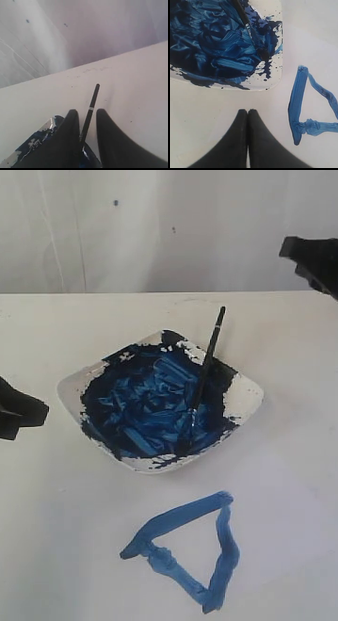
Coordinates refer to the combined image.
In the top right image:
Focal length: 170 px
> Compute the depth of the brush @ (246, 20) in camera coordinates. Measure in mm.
Approx. 318 mm
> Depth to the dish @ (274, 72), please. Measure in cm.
Approx. 28.7 cm
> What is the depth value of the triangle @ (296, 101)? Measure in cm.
Approx. 30.1 cm
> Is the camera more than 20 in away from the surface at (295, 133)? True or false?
False
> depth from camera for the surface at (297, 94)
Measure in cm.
Approx. 30.6 cm
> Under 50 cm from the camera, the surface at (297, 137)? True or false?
True
